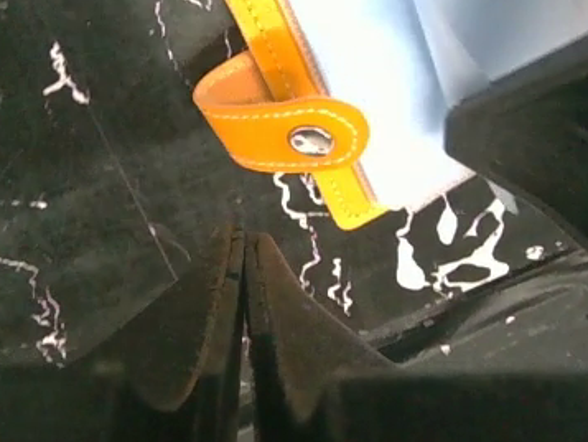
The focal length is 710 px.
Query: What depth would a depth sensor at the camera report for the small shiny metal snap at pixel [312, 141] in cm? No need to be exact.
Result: approximately 15 cm
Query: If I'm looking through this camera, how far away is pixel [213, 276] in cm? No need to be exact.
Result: approximately 11 cm
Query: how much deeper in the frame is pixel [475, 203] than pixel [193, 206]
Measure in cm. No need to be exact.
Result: approximately 4 cm
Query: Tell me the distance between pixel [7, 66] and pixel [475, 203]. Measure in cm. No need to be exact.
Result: approximately 14 cm
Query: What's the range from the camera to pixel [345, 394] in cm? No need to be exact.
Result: approximately 4 cm
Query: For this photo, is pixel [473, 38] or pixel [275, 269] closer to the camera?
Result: pixel [275, 269]
